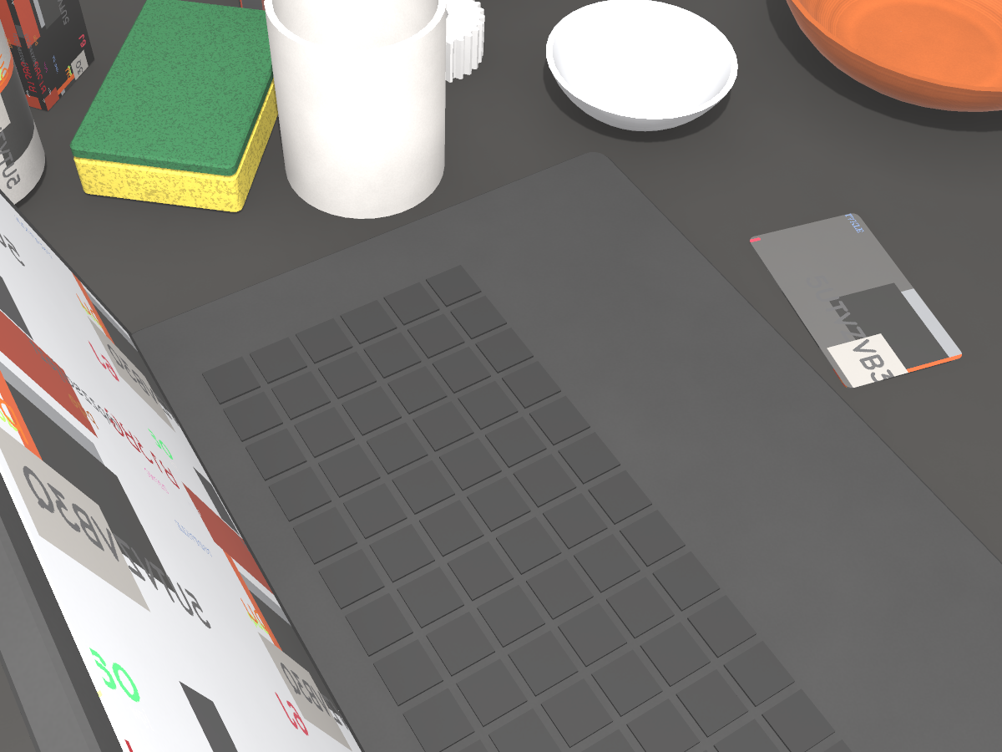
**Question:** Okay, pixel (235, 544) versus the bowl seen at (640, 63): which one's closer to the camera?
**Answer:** pixel (235, 544)

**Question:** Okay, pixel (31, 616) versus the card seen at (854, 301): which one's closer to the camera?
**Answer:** pixel (31, 616)

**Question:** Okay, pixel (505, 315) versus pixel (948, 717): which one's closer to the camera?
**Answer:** pixel (948, 717)

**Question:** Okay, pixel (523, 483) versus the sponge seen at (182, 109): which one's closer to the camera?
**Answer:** pixel (523, 483)

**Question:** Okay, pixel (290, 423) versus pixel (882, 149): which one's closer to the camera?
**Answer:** pixel (290, 423)

